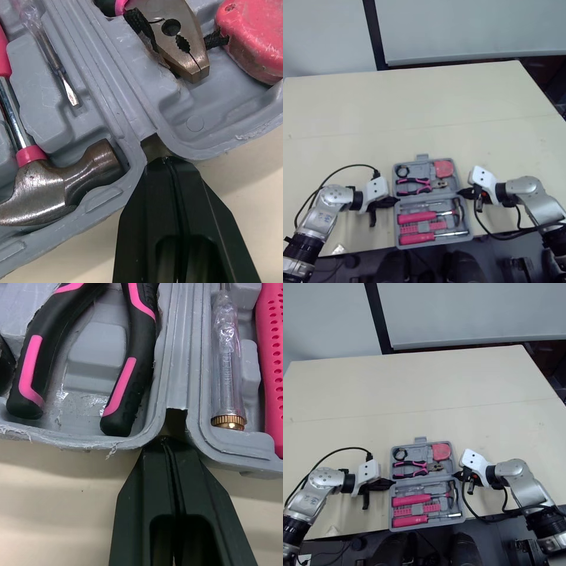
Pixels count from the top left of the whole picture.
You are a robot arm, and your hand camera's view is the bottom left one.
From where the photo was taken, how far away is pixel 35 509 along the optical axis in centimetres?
8.7

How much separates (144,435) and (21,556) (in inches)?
2.40

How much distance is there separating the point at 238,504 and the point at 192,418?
0.041 metres

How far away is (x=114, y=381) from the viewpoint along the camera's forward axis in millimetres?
103

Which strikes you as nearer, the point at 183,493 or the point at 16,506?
the point at 183,493

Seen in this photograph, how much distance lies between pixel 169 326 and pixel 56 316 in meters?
0.049

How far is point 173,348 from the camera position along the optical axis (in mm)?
94

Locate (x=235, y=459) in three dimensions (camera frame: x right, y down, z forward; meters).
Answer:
(0.031, 0.011, 0.076)

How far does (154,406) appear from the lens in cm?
8.4

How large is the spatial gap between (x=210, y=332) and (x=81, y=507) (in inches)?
3.54

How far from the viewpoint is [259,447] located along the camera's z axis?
7.9 cm

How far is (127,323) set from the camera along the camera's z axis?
11.2 centimetres

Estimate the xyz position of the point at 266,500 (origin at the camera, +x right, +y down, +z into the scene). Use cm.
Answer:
(5.1, 3.1, 9.2)

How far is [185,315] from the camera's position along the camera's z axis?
102mm

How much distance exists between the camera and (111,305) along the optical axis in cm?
11.9

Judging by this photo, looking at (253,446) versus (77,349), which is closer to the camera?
(253,446)

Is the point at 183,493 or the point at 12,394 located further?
the point at 12,394
